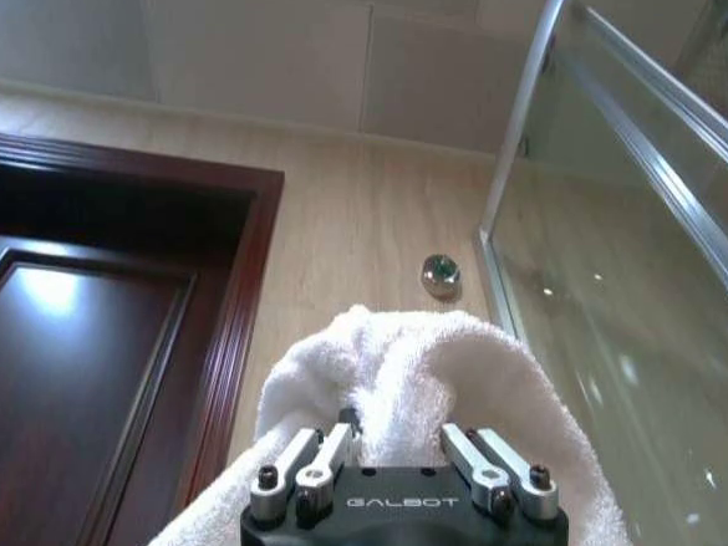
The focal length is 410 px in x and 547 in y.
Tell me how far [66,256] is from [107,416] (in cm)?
40.9

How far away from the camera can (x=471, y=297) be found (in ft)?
3.075

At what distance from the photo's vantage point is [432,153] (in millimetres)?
1306

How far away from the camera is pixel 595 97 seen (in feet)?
2.140

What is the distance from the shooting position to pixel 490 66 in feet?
3.964

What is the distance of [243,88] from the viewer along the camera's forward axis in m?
1.226

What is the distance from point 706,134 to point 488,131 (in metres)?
0.847

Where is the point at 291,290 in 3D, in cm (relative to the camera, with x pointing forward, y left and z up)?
(88.3, 15.6, -2.9)

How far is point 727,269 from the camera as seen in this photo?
430 millimetres

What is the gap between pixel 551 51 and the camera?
0.831 meters

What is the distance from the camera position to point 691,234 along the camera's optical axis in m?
0.474

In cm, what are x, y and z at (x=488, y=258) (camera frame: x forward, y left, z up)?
(99.4, -30.8, 2.7)

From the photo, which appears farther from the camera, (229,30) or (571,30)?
(229,30)

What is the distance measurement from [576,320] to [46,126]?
1.376 m

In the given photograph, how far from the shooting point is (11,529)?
2.146ft

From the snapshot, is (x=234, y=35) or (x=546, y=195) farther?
(x=234, y=35)

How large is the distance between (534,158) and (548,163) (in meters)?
0.054

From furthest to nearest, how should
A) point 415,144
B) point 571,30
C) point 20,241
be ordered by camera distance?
point 415,144 → point 20,241 → point 571,30

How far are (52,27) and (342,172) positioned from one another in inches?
33.80

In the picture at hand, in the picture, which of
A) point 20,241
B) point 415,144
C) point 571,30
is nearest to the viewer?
point 571,30

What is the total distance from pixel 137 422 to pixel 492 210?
86.8 cm

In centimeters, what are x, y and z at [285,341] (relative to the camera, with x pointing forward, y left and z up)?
(80.1, 15.4, -10.2)

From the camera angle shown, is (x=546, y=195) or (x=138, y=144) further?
(x=138, y=144)
